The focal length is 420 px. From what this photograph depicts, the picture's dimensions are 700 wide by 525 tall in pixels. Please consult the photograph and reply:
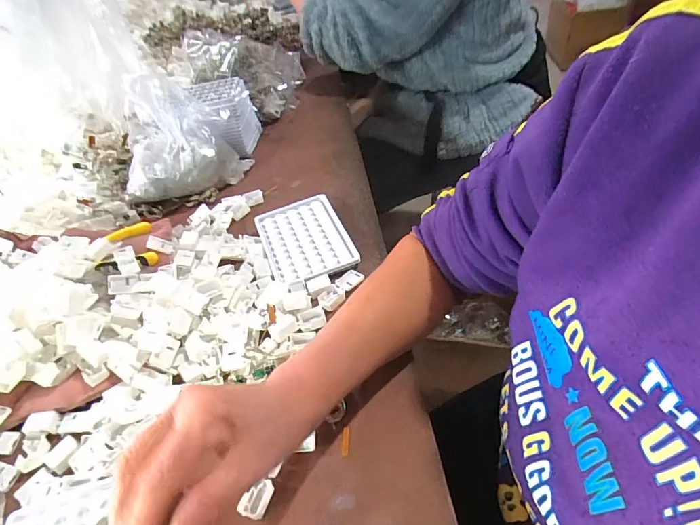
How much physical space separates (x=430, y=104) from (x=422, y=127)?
0.170 feet

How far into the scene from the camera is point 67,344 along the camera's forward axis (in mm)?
376

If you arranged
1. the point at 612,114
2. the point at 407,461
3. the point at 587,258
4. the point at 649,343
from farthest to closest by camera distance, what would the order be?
the point at 407,461 → the point at 587,258 → the point at 612,114 → the point at 649,343

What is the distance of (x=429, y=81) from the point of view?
872mm

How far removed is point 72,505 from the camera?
0.316 m

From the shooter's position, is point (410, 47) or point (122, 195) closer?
point (122, 195)

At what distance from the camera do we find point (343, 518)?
295 mm

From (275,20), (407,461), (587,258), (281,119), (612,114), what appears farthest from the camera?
(275,20)

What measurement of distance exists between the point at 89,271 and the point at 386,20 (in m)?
0.635

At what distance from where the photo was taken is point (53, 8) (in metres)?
0.627

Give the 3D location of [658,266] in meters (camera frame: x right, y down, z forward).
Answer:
(0.139, 0.002, 0.190)

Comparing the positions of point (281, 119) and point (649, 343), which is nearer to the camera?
point (649, 343)

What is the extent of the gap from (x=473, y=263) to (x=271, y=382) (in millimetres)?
180

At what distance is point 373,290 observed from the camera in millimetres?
358

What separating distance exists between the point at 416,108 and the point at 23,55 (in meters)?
0.705

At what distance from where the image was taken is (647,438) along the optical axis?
202mm

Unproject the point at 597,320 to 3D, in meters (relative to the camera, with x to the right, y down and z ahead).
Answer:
(0.127, 0.030, 0.217)

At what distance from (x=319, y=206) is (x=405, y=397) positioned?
0.892 ft

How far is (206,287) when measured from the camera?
426 millimetres

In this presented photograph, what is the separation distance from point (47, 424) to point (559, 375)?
1.382 feet

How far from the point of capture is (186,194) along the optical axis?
602 millimetres

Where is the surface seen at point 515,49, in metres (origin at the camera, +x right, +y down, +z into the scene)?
(0.341, -0.439, 0.867)
